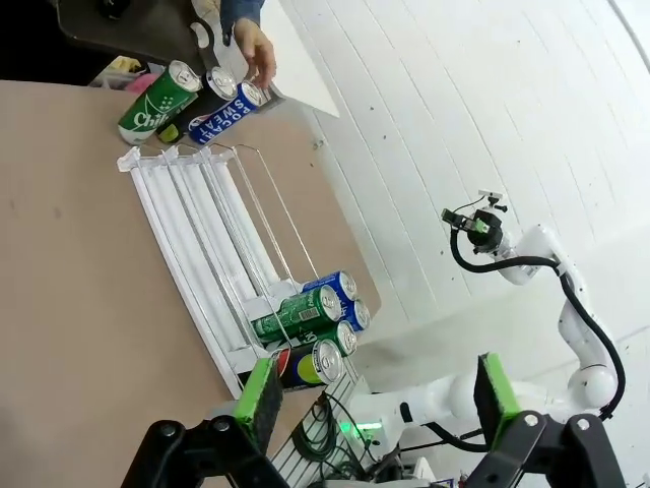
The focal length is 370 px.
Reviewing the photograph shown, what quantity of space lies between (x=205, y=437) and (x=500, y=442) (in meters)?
0.083

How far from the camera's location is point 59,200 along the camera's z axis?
33.7 cm

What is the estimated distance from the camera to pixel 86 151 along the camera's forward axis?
0.389m

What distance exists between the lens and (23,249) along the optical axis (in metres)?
0.283

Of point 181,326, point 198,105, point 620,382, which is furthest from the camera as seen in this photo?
point 620,382

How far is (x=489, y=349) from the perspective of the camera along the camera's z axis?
175.1cm

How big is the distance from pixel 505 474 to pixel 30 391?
0.365m

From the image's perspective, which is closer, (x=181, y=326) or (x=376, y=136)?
(x=181, y=326)

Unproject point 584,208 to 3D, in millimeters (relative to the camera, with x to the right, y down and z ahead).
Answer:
(1262, -189, 1464)

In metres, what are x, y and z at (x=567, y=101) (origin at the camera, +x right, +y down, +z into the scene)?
(1.182, -0.712, 1.413)

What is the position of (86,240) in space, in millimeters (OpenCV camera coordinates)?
(-268, -9, 357)

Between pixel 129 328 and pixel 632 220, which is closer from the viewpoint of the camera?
pixel 129 328

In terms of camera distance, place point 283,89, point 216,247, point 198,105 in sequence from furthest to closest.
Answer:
point 283,89
point 216,247
point 198,105

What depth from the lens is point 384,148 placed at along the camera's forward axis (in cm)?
182.6

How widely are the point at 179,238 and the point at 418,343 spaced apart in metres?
1.703

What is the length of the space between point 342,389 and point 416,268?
1051mm

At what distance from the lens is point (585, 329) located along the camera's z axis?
710mm

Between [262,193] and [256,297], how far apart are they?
24.2 cm

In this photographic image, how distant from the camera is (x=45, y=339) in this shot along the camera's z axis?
276mm

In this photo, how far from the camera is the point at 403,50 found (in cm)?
167.1

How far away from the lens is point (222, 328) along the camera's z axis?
19.16 inches

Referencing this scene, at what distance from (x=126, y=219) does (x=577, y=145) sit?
1841 millimetres

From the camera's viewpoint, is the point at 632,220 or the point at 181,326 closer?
the point at 181,326
